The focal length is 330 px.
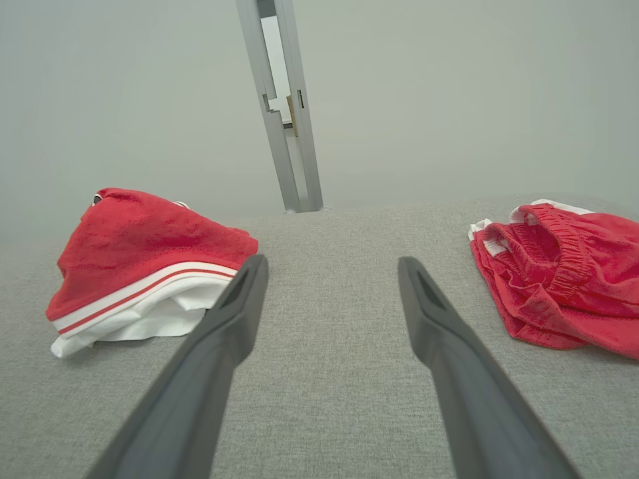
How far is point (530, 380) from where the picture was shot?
202mm

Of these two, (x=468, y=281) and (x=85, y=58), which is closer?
(x=468, y=281)

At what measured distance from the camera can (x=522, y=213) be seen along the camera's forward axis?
0.297 meters

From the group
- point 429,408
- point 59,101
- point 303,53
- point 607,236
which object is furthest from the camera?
point 59,101

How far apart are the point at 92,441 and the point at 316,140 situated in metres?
0.624

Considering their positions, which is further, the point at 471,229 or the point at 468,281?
the point at 471,229

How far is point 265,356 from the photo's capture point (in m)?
0.247

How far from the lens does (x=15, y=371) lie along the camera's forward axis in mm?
269

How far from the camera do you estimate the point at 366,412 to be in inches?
7.93

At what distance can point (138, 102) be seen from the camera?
0.698m

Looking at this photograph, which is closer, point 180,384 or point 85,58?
point 180,384

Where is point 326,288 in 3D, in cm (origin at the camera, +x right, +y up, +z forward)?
(0.7, -4.5, 30.3)

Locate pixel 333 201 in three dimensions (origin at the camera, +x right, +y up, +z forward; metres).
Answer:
(0.033, 0.090, 0.775)

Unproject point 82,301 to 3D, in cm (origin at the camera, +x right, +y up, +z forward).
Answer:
(-18.5, -4.9, 25.1)

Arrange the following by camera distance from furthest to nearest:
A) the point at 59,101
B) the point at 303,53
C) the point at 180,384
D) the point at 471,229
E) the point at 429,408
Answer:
the point at 59,101 → the point at 303,53 → the point at 471,229 → the point at 429,408 → the point at 180,384

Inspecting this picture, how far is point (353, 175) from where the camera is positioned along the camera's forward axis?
0.739 meters

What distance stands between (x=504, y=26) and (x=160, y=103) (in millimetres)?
694

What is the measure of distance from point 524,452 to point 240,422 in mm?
194

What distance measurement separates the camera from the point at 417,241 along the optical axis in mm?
354

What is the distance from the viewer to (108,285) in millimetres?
259

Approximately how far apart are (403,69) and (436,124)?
0.131m

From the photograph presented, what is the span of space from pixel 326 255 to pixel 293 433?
0.604ft

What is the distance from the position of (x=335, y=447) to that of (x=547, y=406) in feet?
0.416
